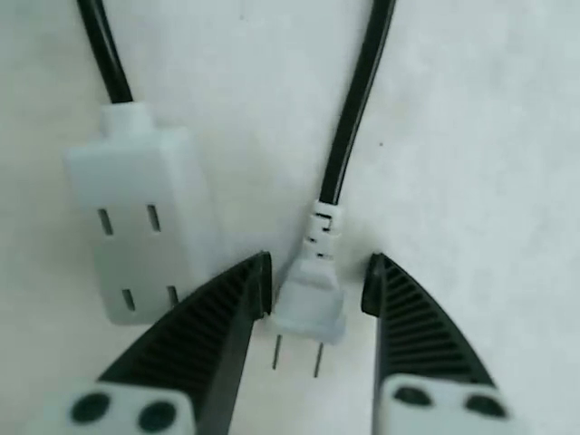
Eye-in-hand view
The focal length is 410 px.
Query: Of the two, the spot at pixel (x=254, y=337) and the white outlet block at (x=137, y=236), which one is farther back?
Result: The spot at pixel (x=254, y=337).
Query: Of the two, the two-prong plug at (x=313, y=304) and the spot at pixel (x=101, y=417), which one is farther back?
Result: The two-prong plug at (x=313, y=304).
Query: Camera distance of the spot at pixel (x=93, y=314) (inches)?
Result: Approximately 5.8 inches.
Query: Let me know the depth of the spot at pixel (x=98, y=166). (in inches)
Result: Approximately 4.5 inches.
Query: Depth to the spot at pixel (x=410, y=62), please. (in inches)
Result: Approximately 4.5 inches.
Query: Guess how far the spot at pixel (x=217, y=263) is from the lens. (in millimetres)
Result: Approximately 134 millimetres.
